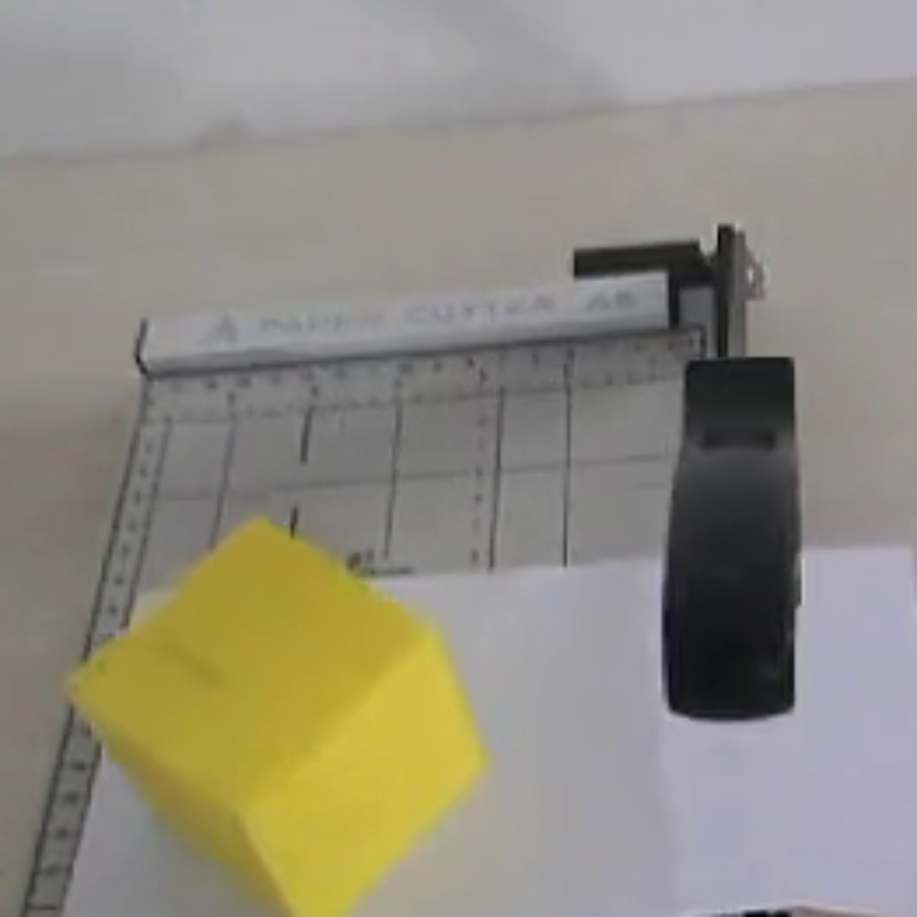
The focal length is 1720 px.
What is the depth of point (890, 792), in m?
0.414
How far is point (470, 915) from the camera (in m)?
0.404
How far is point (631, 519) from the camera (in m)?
0.470
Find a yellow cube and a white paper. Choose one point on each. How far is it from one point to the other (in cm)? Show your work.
Yellow cube: pixel (278, 708), depth ≈ 37.6 cm
White paper: pixel (614, 813), depth ≈ 41.4 cm
Offset in the image plane ≈ 7.8 cm
Depth offset = 41.4 - 37.6 = 3.8 cm
Straight-line distance = sqrt(offset in the image plane^2 + depth offset^2) = sqrt(7.8^2 + 3.8^2) = 8.7 cm
